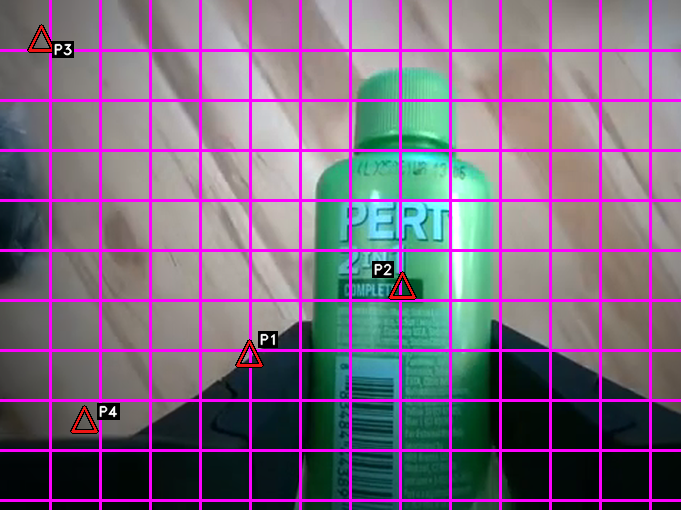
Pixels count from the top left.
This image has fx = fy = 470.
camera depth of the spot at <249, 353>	238 millimetres
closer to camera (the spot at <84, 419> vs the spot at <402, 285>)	the spot at <402, 285>
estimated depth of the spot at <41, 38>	252 millimetres
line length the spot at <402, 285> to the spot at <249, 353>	171 millimetres
